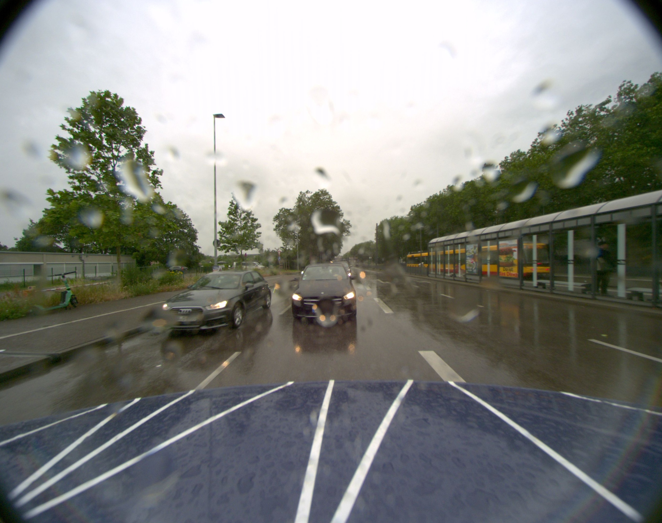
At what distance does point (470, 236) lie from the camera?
14028mm

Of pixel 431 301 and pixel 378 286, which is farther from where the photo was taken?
pixel 378 286

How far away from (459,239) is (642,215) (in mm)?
8898

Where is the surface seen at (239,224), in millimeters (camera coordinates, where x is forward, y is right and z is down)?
(21639, -8653, -3659)

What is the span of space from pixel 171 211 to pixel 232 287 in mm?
6452

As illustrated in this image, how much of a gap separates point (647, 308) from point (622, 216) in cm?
254

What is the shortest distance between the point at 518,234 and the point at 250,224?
817 inches

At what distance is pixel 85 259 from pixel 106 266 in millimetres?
3771

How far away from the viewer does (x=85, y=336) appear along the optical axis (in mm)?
5328

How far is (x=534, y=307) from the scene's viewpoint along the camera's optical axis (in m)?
7.67

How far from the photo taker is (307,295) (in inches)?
236

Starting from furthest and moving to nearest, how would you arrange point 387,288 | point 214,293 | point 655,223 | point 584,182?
point 584,182 > point 387,288 > point 655,223 > point 214,293

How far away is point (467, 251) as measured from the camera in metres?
14.1

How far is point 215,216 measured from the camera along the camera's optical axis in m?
16.7

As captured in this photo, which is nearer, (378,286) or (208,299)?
(208,299)

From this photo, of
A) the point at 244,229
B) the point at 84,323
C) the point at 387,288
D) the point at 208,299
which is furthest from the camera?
the point at 244,229

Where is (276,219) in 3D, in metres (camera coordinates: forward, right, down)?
(55.20, -13.34, -10.57)

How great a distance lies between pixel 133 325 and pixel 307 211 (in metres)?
42.7

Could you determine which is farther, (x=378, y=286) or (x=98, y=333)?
(x=378, y=286)

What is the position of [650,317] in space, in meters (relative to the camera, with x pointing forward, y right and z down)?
(5.61, 7.68, 1.28)

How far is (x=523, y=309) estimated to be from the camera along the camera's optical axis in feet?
33.2

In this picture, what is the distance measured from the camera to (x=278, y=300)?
977 cm

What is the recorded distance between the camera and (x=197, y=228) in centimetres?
5624
